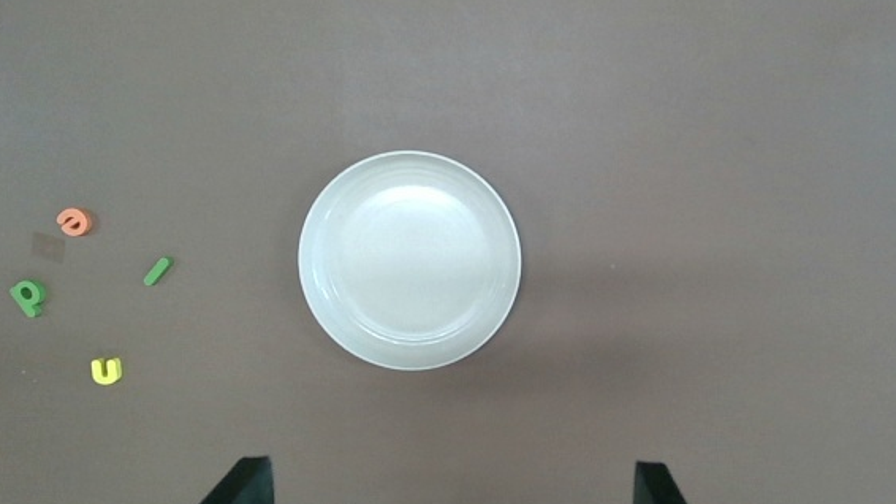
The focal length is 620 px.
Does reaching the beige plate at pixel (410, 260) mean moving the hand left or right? Left.
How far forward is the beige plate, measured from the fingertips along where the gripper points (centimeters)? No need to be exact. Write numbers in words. Forty-one centimetres.
